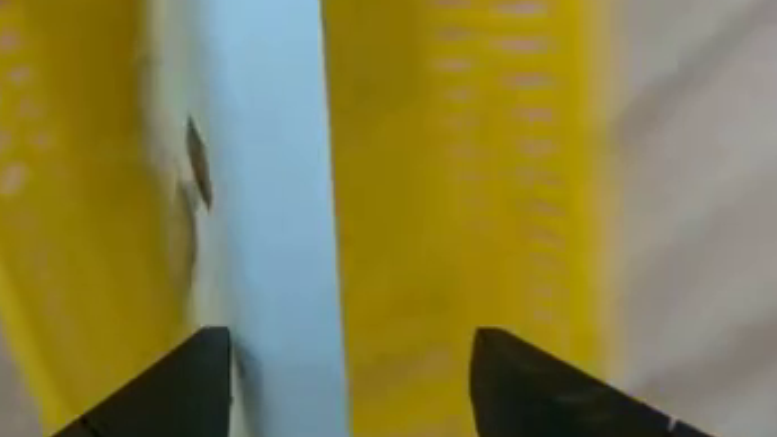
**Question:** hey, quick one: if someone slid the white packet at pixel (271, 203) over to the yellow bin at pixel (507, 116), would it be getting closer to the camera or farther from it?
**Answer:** farther

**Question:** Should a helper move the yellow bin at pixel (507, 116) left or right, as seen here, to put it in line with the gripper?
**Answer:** left

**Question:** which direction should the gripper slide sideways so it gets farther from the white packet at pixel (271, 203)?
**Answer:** right

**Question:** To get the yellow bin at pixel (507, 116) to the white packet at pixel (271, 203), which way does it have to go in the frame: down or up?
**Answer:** down

